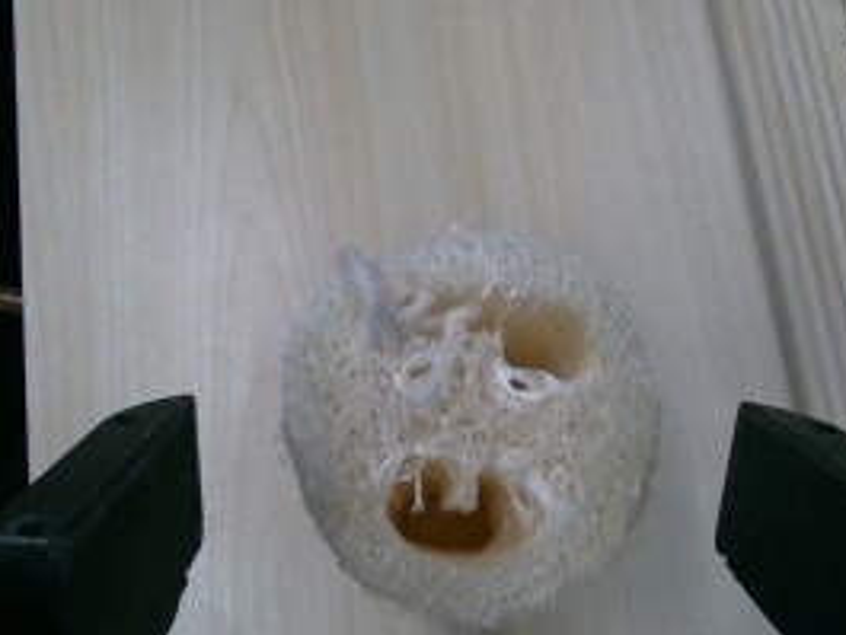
Grasp planning: width of the loofah (inches)? Answer: 2.2 inches
